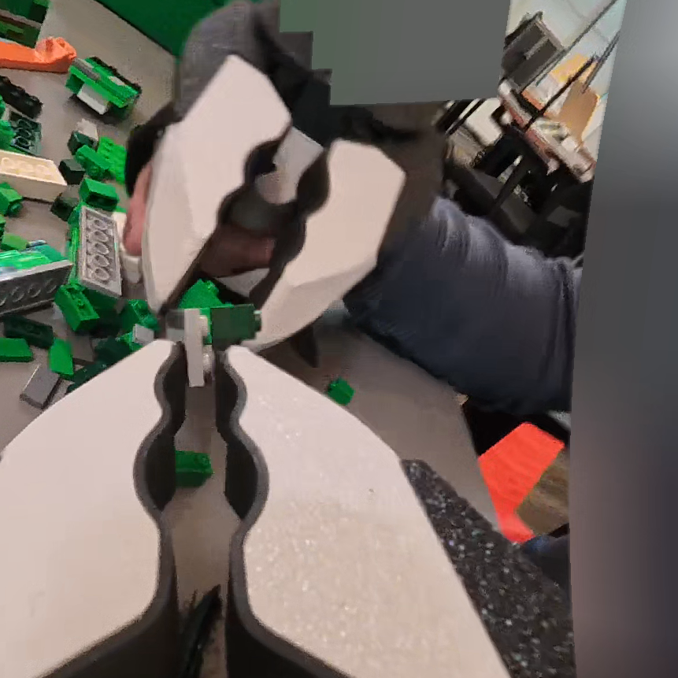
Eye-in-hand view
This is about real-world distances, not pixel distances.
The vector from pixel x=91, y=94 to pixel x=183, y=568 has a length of 27.0 centimeters.
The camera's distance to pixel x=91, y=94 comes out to 33.8 centimeters.
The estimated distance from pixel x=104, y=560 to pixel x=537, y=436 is 178.9 centimeters.
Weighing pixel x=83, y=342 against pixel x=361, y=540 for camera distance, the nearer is pixel x=361, y=540.
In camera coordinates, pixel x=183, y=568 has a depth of 18.3 centimeters.
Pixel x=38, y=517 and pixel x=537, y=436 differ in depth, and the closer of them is pixel x=38, y=517.
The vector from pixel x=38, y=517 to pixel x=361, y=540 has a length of 4.3 centimeters.
